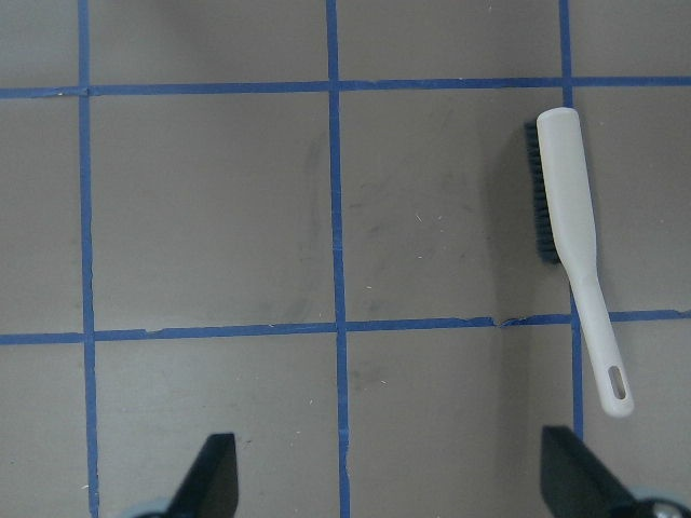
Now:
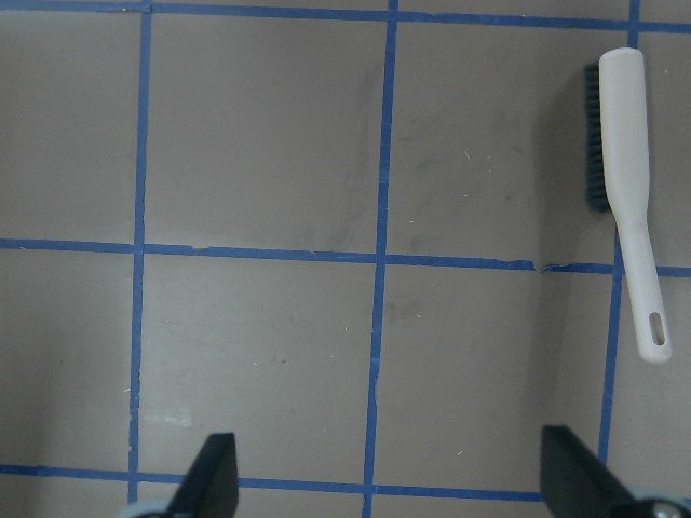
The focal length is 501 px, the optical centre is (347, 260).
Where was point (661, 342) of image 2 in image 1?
[622, 396]
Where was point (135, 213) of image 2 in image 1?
[83, 300]
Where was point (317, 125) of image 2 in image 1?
[267, 198]
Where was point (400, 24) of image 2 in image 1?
[341, 93]
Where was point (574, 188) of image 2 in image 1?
[526, 242]
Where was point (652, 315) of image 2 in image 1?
[611, 369]
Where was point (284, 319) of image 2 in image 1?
[246, 398]
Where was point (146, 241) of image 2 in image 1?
[96, 328]
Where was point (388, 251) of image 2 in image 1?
[347, 319]
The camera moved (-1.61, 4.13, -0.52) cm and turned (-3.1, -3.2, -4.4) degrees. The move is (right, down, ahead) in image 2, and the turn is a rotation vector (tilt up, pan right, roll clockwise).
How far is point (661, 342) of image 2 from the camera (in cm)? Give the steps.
Same point in image 1: (622, 396)
Lens distortion: small
With the camera's turn undone = (622, 396) rotated by (3.1, 3.2, 4.4) degrees = (645, 393)
Shift in y = 393 − 342 = 51 px
Pixels from centre = 393 − 260 = 133 px
Depth = (focal length × move down − pixels from centre × move ahead) / shift = (501 × 4.13 − 133 × (-0.52)) / 51 = (2069.13 − (-69.16)) / 51 = 2138.29 / 51 = 41.9 cm
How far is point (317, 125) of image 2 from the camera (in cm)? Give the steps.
Same point in image 1: (267, 198)
Lens distortion: small
With the camera's turn undone = (267, 198) rotated by (3.1, 3.2, 4.4) degrees = (301, 166)
Shift in y = 166 − 125 = 41 px
Pixels from centre = 166 − 260 = -94 px
Depth = (focal length × move down − pixels from centre × move ahead) / shift = (501 × 4.13 − (-94) × (-0.52)) / 41 = (2069.13 − 48.88) / 41 = 2020.25 / 41 = 49.3 cm
